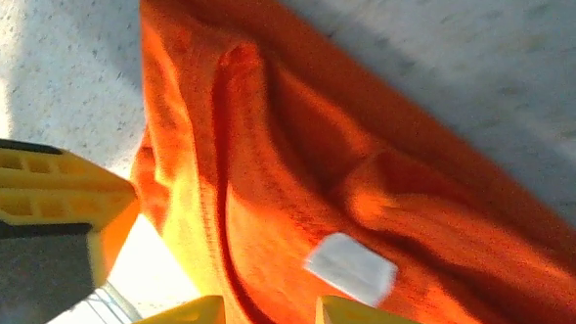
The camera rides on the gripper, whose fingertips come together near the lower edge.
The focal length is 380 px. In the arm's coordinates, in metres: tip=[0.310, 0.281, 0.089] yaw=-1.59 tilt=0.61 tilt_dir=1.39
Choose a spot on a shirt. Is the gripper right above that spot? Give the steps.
Shirt: pixel (283, 159)
Going straight down, the gripper lands at: (328, 254)
Error right in the picture ~ -0.021 m
Error up in the picture ~ 0.024 m
Picture right, in the arm's axes = (cos(yaw), sin(yaw)) = (cos(-1.59), sin(-1.59)) = (-0.019, -1.000)
Picture up, in the arm's axes = (-sin(yaw), cos(yaw)) = (1.000, -0.019)
Move = error right * picture right + error up * picture up = -0.021 * (-0.019, -1.000) + 0.024 * (1.000, -0.019) = (0.024, 0.021) m
Target = tip + move = (0.310, 0.281) + (0.024, 0.021) = (0.334, 0.302) m
Distance to move = sqrt(0.024**2 + 0.021**2) = 0.032 m
Lined up (within 0.02 m)? 0.032 >= 0.02, so no
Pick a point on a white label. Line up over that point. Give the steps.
White label: pixel (350, 267)
Going straight down, the gripper lands at: (328, 254)
Error right in the picture ~ 0.007 m
Error up in the picture ~ -0.003 m
Picture right, in the arm's axes = (cos(yaw), sin(yaw)) = (cos(-1.59), sin(-1.59)) = (-0.019, -1.000)
Picture up, in the arm's axes = (-sin(yaw), cos(yaw)) = (1.000, -0.019)
Move = error right * picture right + error up * picture up = 0.007 * (-0.019, -1.000) + (-0.003) * (1.000, -0.019) = (-0.003, -0.007) m
Target = tip + move = (0.310, 0.281) + (-0.003, -0.007) = (0.307, 0.274) m
Distance to move = sqrt((-0.003)**2 + (-0.007)**2) = 0.008 m
Lined up already (within 0.02 m)? 0.008 < 0.02, so yes
